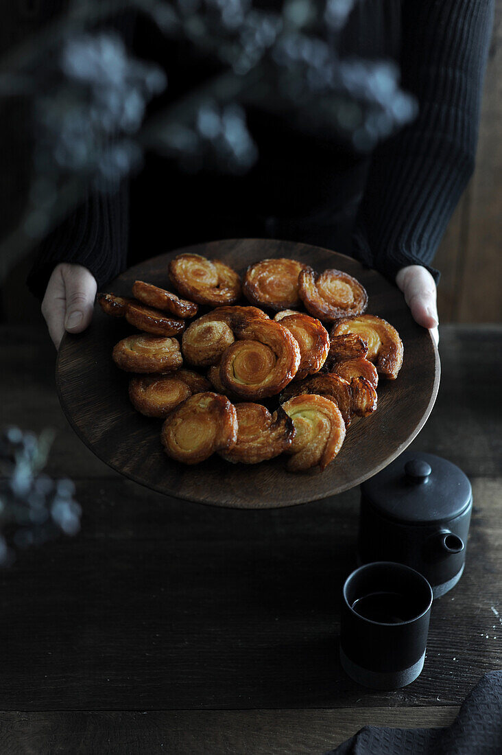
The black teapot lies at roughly ninety-six centimetres from the camera.
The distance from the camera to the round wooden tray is ninety-one centimetres.
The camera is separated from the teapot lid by ninety-eight centimetres.
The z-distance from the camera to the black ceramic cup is eighty-eight centimetres.
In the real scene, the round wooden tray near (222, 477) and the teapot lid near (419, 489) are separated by twenty centimetres, point to point.
